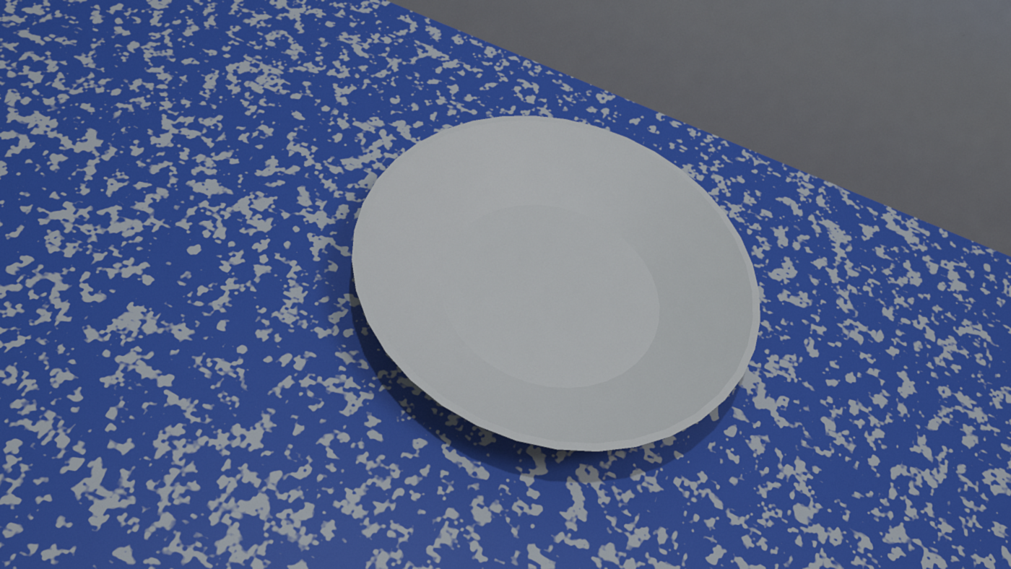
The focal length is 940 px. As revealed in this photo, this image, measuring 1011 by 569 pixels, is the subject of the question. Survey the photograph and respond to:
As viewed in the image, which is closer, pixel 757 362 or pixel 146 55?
pixel 757 362

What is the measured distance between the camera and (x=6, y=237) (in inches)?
13.97

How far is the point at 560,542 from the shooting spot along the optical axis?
12.66 inches

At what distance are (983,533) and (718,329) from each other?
0.406ft

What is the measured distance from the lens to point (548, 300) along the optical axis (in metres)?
0.377

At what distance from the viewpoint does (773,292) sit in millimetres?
406

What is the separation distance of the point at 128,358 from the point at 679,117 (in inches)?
16.29

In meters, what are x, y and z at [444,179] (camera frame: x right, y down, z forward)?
(-0.026, -0.044, 0.392)

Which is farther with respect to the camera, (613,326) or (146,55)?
(146,55)

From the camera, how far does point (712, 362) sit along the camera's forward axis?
0.356 m

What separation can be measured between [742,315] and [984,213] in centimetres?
31.6

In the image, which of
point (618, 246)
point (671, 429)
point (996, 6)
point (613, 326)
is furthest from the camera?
point (996, 6)

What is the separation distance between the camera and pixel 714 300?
0.378m

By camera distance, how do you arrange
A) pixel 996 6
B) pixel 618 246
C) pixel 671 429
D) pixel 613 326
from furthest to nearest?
pixel 996 6 > pixel 618 246 > pixel 613 326 > pixel 671 429

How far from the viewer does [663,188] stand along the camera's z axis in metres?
0.406

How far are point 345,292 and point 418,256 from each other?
3.2cm

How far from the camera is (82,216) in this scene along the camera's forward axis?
0.367m

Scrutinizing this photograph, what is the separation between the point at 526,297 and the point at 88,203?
0.582 feet

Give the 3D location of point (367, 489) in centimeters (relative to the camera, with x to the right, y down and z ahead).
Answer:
(-4.7, 7.0, 32.1)

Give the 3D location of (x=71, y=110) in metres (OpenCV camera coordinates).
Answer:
(-0.184, -0.074, 0.397)

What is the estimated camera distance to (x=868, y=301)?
0.413 m

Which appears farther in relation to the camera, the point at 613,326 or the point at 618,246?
the point at 618,246

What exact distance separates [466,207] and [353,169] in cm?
5.3
